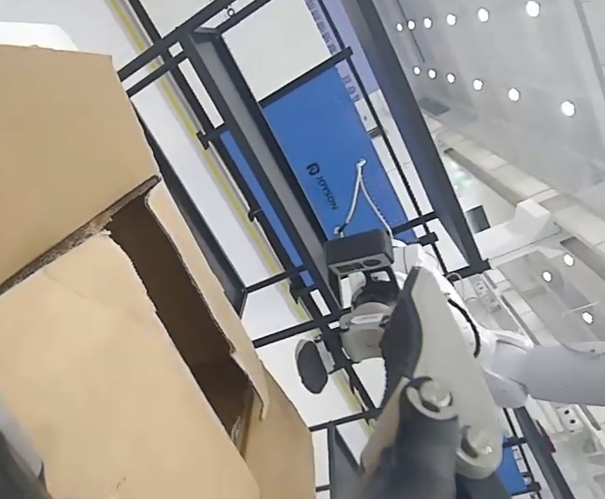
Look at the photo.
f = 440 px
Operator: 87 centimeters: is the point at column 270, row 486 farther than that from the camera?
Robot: no
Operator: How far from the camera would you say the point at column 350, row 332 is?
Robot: 51.0 centimeters
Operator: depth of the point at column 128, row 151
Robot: 35.7 centimeters
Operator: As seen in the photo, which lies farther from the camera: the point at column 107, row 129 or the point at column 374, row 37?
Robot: the point at column 374, row 37
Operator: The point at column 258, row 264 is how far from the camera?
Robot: 329.5 centimeters
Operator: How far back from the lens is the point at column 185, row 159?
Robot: 282.0 centimeters
